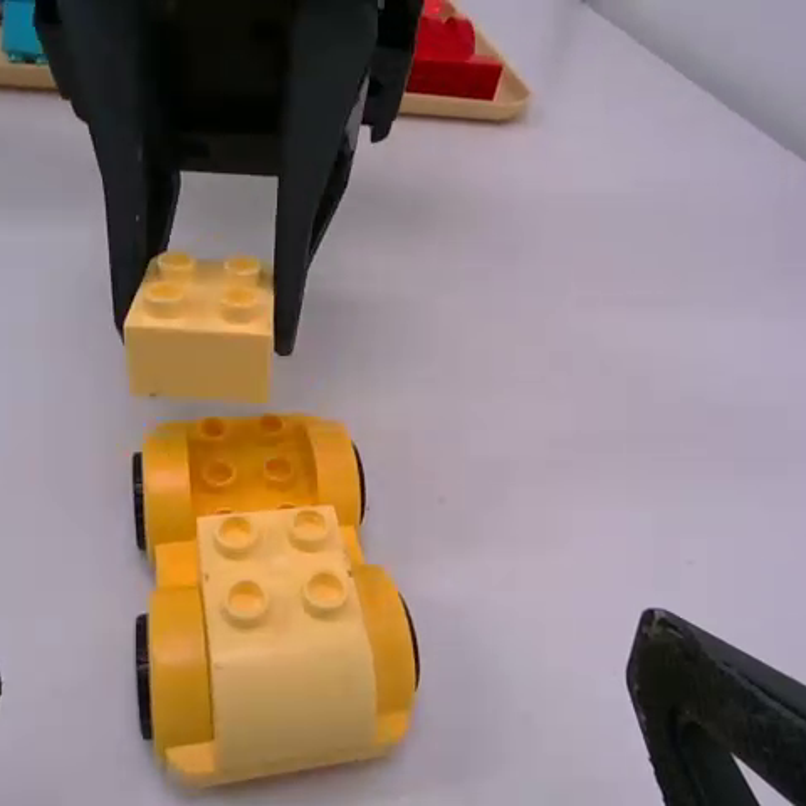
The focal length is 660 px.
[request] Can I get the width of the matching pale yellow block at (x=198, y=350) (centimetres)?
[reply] Looks like 3.1 centimetres.
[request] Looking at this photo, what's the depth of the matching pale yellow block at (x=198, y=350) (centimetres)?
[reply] Around 14.3 centimetres.
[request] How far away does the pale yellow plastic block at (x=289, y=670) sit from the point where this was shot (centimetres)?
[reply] The camera is 12.5 centimetres from the pale yellow plastic block at (x=289, y=670).
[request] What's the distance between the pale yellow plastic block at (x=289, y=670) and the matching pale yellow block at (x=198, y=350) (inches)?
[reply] Around 2.7 inches, point to point.
